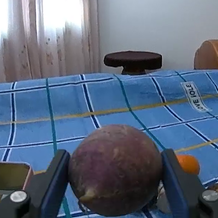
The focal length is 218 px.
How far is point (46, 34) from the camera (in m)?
1.655
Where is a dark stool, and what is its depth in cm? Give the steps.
Pixel: (132, 60)
Opposite edges: (104, 63), (162, 63)
Size in the image = 162 - 104 = 58 px
True size: about 58.4 cm
Distance from the camera = focal length * true size / size in the image = 218 * 58.4 / 58 = 219.5 cm
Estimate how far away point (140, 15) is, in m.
2.451
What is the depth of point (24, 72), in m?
1.388
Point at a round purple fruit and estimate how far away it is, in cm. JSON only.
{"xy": [115, 169], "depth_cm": 9.1}
